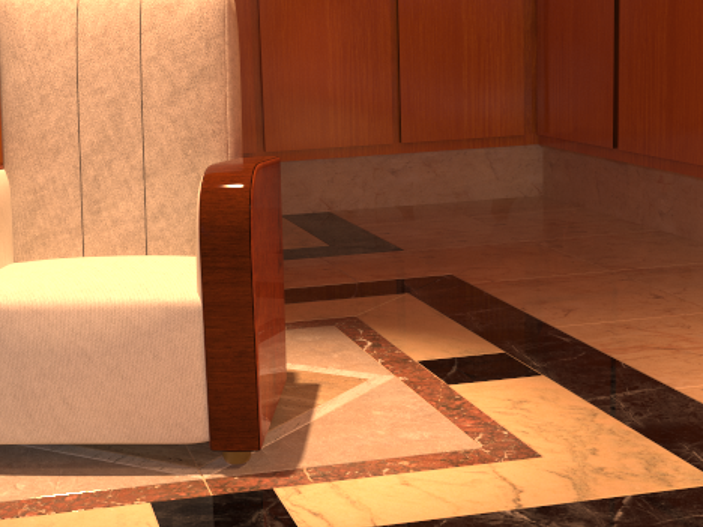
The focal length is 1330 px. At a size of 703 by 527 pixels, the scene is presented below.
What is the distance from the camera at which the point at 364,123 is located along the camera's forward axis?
598 cm

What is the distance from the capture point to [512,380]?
10.6ft

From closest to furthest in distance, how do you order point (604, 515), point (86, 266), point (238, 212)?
point (604, 515) < point (238, 212) < point (86, 266)

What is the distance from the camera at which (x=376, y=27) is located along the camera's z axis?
5920 millimetres

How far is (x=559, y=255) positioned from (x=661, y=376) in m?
1.59

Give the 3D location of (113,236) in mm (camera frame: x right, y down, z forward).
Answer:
(-535, -61, 2963)

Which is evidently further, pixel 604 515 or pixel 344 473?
pixel 344 473

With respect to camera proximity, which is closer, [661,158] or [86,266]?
[86,266]

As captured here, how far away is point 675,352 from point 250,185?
4.58 feet

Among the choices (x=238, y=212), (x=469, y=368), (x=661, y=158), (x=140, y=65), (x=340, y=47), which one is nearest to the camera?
(x=238, y=212)

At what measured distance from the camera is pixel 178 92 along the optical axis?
294 cm

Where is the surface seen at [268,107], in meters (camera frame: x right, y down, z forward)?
(-0.37, -0.69, 5.85)

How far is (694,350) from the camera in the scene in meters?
3.47

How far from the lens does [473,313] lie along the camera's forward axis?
3963 millimetres

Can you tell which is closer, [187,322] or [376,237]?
[187,322]

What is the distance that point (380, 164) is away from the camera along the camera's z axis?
6087 millimetres

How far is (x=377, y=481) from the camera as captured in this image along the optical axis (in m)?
2.57

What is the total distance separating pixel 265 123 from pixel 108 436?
3.35 m

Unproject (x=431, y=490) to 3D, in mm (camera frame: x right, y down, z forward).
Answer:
(150, 427, 2517)

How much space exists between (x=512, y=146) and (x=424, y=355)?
2.91 m

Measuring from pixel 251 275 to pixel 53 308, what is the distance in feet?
1.33

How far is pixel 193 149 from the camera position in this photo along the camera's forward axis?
295cm

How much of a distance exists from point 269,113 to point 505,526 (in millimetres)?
3744
